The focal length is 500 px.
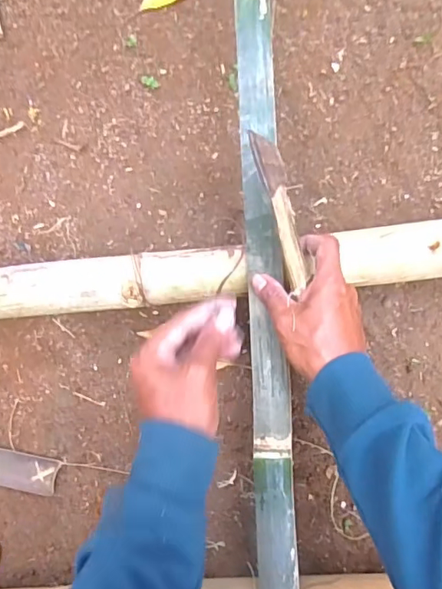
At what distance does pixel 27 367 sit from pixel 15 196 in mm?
196

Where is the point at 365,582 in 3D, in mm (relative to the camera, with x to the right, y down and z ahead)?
(133, 262, 414)

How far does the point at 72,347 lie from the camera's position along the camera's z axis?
558mm

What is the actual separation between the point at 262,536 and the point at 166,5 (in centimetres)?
58.4

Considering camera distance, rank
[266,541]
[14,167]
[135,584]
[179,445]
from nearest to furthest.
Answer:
[135,584] < [179,445] < [266,541] < [14,167]

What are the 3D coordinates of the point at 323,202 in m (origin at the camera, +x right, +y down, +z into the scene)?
(0.109, -0.091, 0.573)

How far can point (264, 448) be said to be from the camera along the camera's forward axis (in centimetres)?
43.3

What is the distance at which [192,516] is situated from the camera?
32.1 cm

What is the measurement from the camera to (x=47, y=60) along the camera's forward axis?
0.640 m

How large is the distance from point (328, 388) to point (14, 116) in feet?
1.599

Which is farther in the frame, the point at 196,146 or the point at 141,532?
the point at 196,146

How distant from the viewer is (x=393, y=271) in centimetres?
47.7

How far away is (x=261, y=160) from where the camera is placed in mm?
391

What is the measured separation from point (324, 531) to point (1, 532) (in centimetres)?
35.3

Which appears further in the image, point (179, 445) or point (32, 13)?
point (32, 13)

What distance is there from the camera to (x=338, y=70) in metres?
0.606

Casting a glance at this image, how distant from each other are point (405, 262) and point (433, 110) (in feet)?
0.654

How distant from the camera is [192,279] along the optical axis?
1.614 feet

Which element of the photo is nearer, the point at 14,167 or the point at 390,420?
the point at 390,420

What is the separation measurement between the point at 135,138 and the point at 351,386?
38.9cm

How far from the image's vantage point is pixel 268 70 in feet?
1.688

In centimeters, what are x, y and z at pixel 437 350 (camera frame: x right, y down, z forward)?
(22.1, 6.1, 51.6)

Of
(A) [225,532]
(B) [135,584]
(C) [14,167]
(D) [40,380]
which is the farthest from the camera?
(C) [14,167]
